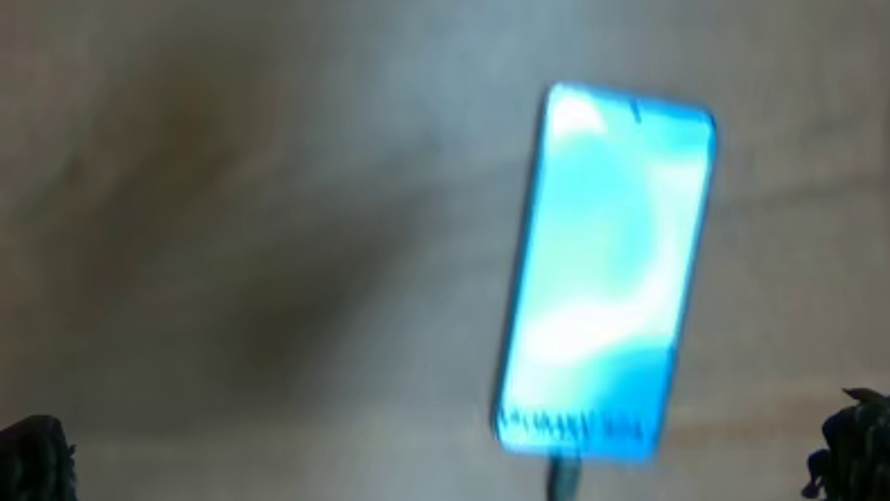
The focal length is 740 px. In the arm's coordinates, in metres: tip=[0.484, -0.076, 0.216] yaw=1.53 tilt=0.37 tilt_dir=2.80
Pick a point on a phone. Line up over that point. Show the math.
Phone: at (624, 143)
Spot straight below the gripper: (368, 226)
Gap right in the picture ≈ 0.107 m
Gap up in the picture ≈ 0.036 m
Picture right, in the arm's axes = (cos(yaw), sin(yaw)) = (cos(1.53), sin(1.53)) = (0.041, 0.999)
Picture up, in the arm's axes = (-sin(yaw), cos(yaw)) = (-0.999, 0.041)
Move = gap right * picture right + gap up * picture up = 0.107 * (0.041, 0.999) + 0.036 * (-0.999, 0.041) = (-0.032, 0.108) m
Target = tip + move = (0.484, -0.076) + (-0.032, 0.108) = (0.452, 0.032) m
Length of the move = sqrt((-0.032)^2 + 0.108^2) = 0.113 m
Lined up to begin with (within 0.02 m)? 0.113 >= 0.02, so no
